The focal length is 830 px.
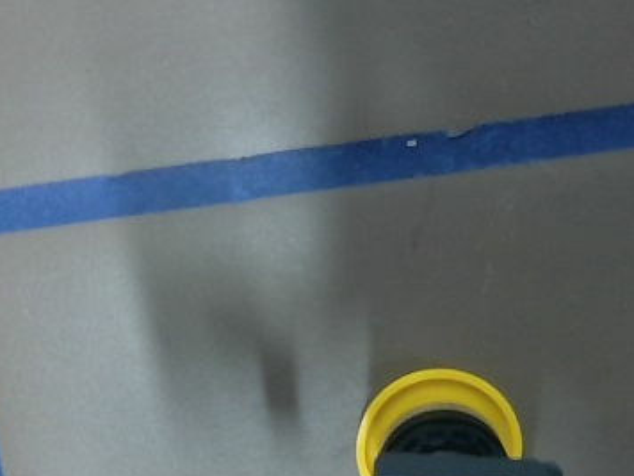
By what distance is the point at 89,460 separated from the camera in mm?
213

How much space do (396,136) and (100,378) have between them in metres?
0.09

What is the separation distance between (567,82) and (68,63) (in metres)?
0.11

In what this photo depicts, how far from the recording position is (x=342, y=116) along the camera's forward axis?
0.19m

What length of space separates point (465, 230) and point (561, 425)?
0.05 metres

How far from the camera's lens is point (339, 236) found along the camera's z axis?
0.20 meters

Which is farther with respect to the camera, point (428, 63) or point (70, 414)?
point (70, 414)

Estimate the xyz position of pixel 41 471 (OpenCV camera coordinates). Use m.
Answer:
(-0.068, 0.058, 0.215)

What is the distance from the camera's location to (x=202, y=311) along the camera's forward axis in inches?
8.03

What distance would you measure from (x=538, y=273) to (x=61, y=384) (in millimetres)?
119

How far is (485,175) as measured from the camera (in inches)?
7.55

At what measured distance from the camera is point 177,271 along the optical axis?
0.20m

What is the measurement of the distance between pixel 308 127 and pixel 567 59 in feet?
0.20

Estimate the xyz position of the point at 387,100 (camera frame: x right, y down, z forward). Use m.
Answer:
(0.016, -0.031, 0.191)

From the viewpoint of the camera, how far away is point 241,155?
197 millimetres

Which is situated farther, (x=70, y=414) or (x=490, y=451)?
(x=70, y=414)

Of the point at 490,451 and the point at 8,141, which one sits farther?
the point at 8,141

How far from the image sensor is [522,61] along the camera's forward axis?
0.19 m

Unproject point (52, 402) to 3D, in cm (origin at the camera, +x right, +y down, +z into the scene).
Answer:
(-6.5, 4.0, 21.1)

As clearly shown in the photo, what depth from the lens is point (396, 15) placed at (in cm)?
18.8

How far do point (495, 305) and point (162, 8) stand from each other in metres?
0.10
